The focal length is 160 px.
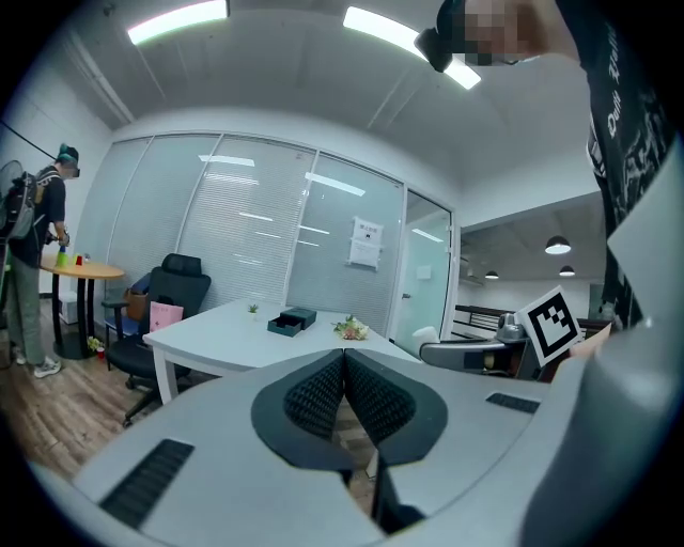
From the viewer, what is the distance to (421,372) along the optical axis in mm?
69

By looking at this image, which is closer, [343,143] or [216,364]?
[216,364]

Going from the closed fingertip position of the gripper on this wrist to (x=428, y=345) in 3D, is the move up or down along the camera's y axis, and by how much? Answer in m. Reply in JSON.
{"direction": "down", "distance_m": 0.041}

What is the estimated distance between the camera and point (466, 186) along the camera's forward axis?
2145mm

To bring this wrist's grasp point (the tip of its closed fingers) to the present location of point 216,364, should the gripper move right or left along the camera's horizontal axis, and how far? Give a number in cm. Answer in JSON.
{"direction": "left", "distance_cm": 38.5}

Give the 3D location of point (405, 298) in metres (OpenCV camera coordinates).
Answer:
(1.043, 0.421, 2.545)

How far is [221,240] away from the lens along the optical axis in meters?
1.254

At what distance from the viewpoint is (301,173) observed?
1478 millimetres

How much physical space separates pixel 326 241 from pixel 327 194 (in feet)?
1.639

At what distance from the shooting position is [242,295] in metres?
1.300

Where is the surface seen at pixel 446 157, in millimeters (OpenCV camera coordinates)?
(1793, -2003, 2149)

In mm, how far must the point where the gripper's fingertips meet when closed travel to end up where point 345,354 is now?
8

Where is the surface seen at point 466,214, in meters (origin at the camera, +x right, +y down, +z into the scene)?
(1.945, -0.927, 2.084)

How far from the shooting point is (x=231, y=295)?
1.272m

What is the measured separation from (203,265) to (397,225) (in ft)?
6.679

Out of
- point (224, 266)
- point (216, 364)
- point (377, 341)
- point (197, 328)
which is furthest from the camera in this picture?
point (224, 266)

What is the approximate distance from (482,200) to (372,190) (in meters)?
1.770

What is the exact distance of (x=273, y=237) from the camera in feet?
4.568

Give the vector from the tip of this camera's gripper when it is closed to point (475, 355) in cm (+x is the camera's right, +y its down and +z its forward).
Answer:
(14.1, 3.9, 2.9)

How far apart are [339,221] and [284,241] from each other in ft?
1.875

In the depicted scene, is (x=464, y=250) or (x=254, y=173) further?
(x=464, y=250)

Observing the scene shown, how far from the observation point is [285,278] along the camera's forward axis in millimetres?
1403

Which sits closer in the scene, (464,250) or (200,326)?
(200,326)

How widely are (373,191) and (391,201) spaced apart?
0.825 feet

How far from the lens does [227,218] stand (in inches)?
49.91

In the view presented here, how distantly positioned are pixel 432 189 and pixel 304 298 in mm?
2265

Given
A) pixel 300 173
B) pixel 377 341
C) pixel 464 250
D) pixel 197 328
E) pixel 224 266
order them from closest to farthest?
pixel 197 328 < pixel 377 341 < pixel 224 266 < pixel 300 173 < pixel 464 250
